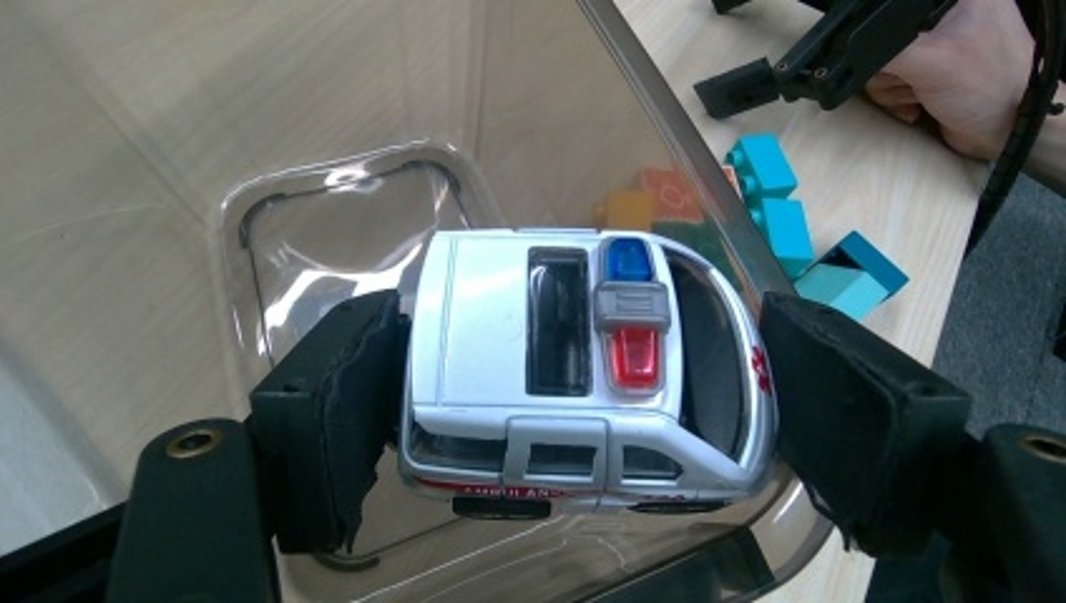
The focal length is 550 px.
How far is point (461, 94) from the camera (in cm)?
30.4
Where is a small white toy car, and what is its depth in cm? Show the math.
Position in the image: (617, 300)
Edges: (408, 373), (768, 373)
Span in pixels = 768 - 408 = 360 px
Real span ~ 5.6 cm
Distance = focal length * real span / span in pixels = 550 * 5.6 / 360 = 8.6 cm
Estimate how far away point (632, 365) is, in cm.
7.8
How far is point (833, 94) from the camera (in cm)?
26.8
